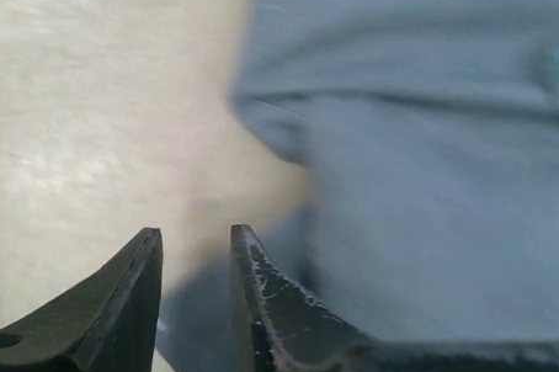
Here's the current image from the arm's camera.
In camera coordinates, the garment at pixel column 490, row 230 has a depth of 0.160m.
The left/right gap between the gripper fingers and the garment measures 0.089m to the right.
